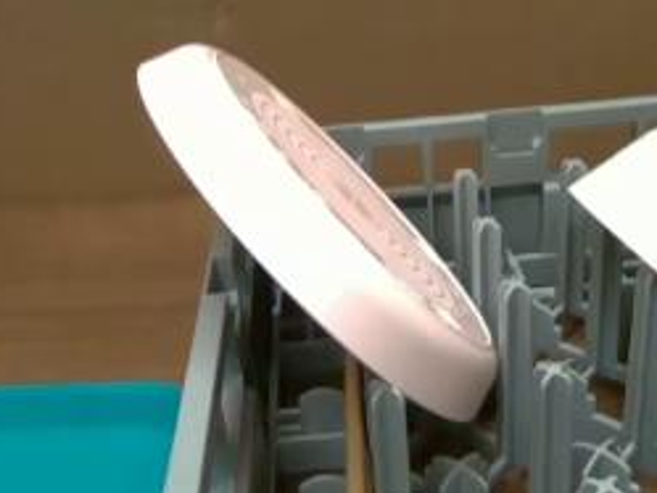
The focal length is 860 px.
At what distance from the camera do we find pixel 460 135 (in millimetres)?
455

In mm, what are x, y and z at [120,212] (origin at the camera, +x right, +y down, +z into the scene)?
(-153, -26, 636)

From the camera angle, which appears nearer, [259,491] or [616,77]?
[259,491]

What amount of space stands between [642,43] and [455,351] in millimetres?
382

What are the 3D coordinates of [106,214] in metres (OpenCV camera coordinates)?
(-0.162, -0.023, 0.633)

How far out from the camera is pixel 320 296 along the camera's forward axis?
9.75 inches

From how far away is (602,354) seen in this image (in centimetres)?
38.7

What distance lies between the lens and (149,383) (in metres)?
0.408

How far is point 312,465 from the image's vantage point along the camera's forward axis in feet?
1.194

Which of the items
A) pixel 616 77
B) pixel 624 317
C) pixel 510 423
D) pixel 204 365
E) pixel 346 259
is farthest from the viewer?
pixel 616 77

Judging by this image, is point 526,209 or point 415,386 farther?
point 526,209

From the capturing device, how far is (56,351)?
0.478 meters

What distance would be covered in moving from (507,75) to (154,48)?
0.817 feet

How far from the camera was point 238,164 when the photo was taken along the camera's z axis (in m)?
0.252

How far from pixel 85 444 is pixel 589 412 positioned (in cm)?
22.4

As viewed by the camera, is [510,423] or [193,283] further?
[193,283]

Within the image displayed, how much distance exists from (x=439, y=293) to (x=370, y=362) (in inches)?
2.72

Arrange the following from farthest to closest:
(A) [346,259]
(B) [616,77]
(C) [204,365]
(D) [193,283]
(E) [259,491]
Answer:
(B) [616,77] > (D) [193,283] > (E) [259,491] > (C) [204,365] > (A) [346,259]

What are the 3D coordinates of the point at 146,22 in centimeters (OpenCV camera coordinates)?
(-12.7, -15.7, 59.6)

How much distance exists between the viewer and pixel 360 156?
454mm

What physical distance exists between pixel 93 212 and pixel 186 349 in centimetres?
21.6

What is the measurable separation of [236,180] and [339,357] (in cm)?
19.1

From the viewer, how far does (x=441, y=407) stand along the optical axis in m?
0.275
